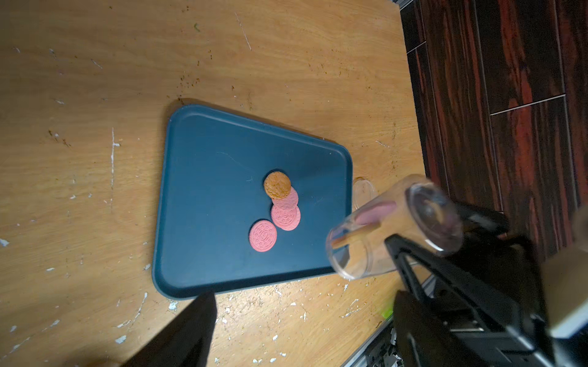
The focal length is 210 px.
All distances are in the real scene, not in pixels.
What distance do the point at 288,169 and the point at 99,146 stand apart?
0.745 feet

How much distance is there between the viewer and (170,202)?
24.4cm

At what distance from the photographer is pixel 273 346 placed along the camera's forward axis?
1.018 ft

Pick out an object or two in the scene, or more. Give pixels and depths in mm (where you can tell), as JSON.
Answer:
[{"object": "tray", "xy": [206, 177], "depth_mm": 268}, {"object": "tilted jar", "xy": [366, 245]}]

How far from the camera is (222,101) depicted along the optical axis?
0.286 m

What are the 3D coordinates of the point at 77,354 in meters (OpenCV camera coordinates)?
(-0.216, 0.151, 0.198)

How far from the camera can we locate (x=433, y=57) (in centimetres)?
54.9

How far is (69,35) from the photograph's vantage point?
206 millimetres

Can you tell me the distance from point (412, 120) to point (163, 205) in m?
0.609

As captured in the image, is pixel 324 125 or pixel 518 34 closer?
pixel 324 125

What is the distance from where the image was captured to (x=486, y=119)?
49.1cm

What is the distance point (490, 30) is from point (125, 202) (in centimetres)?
74.0

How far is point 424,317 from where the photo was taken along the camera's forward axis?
0.249 ft

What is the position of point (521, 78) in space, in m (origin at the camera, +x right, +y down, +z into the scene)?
(0.467, -0.214, 0.436)

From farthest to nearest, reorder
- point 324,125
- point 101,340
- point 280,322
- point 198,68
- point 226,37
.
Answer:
point 324,125 > point 280,322 > point 226,37 > point 198,68 > point 101,340

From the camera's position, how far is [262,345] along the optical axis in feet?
0.990

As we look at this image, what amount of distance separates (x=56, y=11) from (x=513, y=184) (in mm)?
798

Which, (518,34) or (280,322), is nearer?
(280,322)
